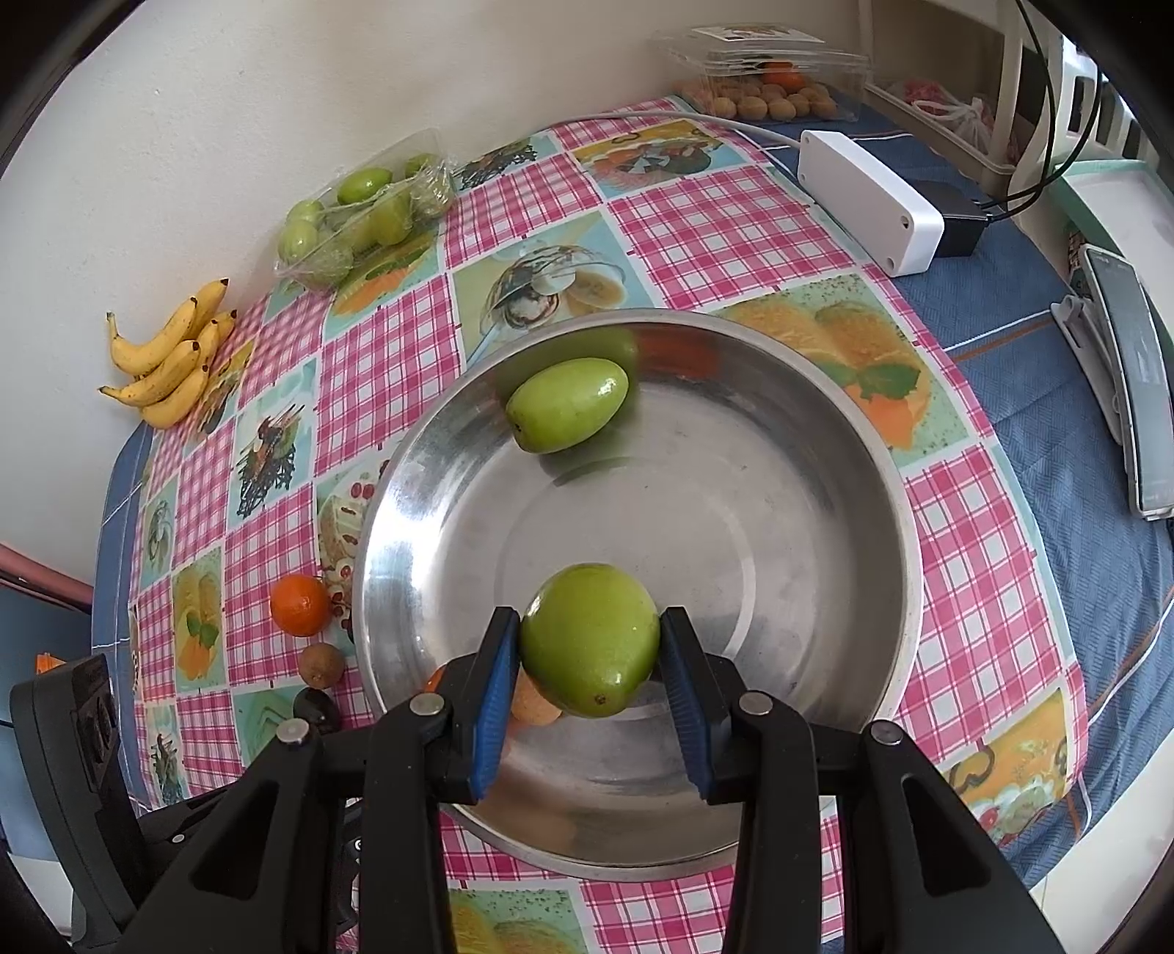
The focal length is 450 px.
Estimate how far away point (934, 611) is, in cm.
14.5
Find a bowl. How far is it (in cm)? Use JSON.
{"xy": [910, 558], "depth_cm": 12.8}
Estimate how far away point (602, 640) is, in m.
0.100
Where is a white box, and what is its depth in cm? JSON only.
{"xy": [869, 202], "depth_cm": 17.9}
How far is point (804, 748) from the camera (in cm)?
6.3
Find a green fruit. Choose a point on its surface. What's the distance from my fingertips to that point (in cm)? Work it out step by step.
Where the fingertips would meet: at (588, 628), depth ≈ 12.9 cm
Green fruit: at (591, 639), depth ≈ 10.0 cm
Forward = object depth - fingertip depth = 10.0 - 12.9 = -2.9 cm
Right of the fingertips ≈ 0.0 cm
Down from the fingertips ≈ -0.6 cm
Straight-line distance = √(forward² + right² + down²) = √((-2.9)² + 0.0² + (-0.6)²) = 3.0 cm
